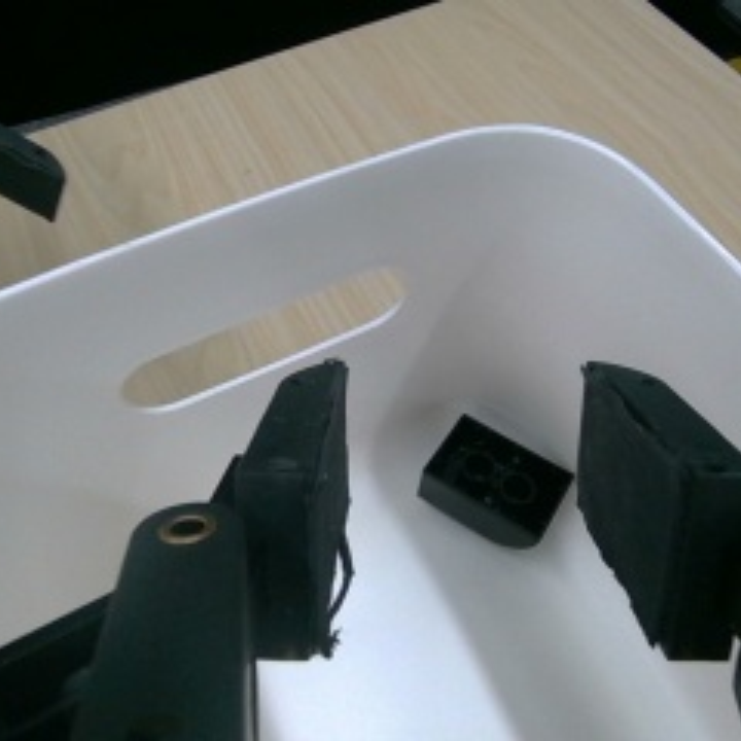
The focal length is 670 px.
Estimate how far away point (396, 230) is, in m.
0.171
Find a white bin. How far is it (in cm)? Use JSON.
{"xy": [714, 279], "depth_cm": 14.3}
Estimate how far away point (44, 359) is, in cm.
14.9
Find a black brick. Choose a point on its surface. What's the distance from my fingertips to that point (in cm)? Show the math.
Where the fingertips would meet: at (459, 421), depth ~ 11.2 cm
Black brick: at (495, 483), depth ~ 23.8 cm
Ahead = object depth - fingertip depth = 23.8 - 11.2 = 12.6 cm
Right of the fingertips ~ 2.3 cm
Down from the fingertips ~ 3.1 cm
Distance = sqrt(ahead**2 + right**2 + down**2) = sqrt(12.6**2 + 2.3**2 + 3.1**2) = 13.2 cm
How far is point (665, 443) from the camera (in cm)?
7.8
